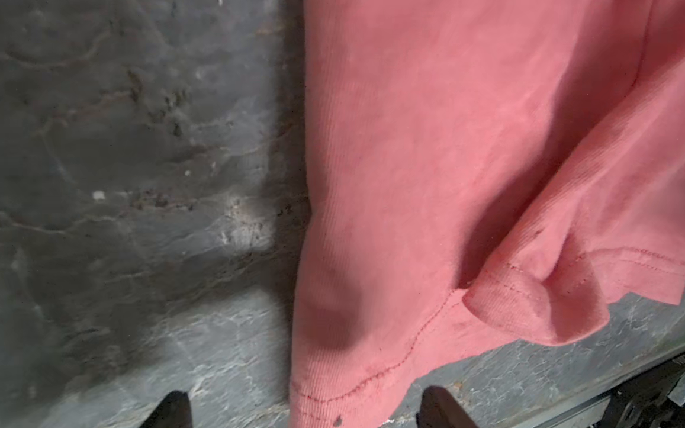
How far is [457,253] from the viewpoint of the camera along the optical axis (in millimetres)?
132

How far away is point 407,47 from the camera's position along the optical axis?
0.290 feet

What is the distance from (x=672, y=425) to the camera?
34.1 centimetres

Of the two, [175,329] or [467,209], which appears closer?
[175,329]

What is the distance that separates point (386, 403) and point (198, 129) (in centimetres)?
10.1

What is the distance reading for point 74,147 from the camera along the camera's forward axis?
0.075 metres

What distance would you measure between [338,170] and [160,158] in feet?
0.134

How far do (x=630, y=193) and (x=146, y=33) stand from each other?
17.1cm

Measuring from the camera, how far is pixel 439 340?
0.151 m

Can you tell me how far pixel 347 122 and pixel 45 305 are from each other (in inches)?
3.07

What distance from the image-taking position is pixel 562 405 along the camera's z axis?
0.861 ft

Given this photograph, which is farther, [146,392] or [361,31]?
[146,392]

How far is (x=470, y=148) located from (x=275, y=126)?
0.172 feet

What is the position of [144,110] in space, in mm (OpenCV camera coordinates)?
(-42, -20, 79)

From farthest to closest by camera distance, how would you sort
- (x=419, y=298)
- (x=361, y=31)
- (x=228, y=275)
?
(x=419, y=298) > (x=228, y=275) > (x=361, y=31)

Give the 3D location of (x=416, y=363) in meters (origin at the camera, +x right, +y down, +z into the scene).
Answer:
(0.026, 0.050, 0.149)

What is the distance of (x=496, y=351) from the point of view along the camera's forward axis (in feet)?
0.632

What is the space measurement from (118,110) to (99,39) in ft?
0.042

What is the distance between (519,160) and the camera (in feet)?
0.407

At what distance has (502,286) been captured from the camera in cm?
12.7

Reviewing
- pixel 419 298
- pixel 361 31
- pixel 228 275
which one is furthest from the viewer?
pixel 419 298

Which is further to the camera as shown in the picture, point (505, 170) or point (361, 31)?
point (505, 170)

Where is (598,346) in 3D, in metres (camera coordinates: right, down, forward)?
(0.150, 0.072, 0.254)
